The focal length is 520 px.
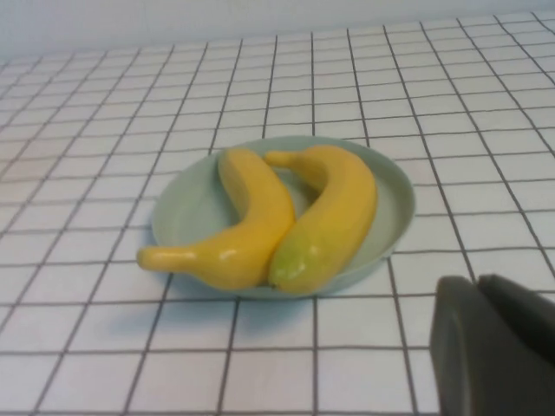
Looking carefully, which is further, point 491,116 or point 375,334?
point 491,116

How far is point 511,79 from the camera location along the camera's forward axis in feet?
1.886

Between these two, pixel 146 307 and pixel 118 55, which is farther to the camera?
pixel 118 55

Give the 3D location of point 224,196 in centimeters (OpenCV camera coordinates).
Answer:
(-4.3, -1.9, 43.4)

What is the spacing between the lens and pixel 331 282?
328mm

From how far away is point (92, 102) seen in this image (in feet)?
2.089

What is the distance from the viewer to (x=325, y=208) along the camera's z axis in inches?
13.04

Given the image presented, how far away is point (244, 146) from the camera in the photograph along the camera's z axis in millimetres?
466

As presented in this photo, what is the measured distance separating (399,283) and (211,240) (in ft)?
0.418

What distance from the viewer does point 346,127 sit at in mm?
524

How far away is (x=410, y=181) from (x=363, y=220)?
0.274ft

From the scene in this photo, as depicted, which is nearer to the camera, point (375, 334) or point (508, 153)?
point (375, 334)

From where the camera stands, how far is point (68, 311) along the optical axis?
1.152 ft

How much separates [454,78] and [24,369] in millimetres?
509

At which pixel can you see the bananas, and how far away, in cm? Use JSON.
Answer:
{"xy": [252, 225], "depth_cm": 32.8}

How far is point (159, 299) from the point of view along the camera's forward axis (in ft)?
1.159

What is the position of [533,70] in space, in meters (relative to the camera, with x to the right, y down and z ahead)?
(0.284, -0.164, 0.585)

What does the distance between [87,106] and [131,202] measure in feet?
0.785
